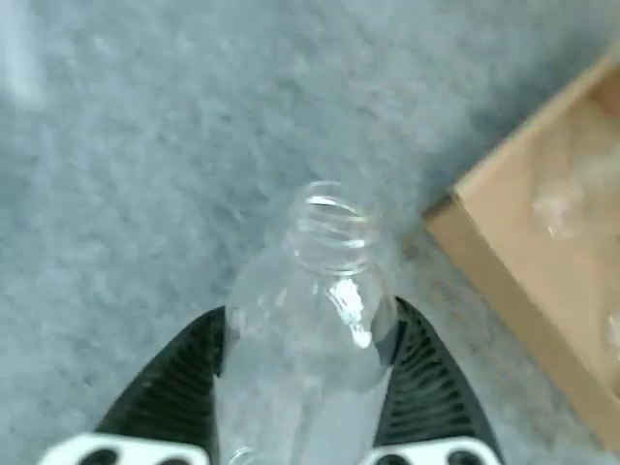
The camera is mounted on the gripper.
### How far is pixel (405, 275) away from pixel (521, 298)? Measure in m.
About 0.054 m.

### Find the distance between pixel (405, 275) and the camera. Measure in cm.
About 22.1 cm.

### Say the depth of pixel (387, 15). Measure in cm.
About 25.8 cm.

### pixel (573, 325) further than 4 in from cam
Yes.

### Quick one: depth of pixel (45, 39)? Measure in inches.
About 8.6 in.

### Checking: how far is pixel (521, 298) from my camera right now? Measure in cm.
About 19.8 cm.

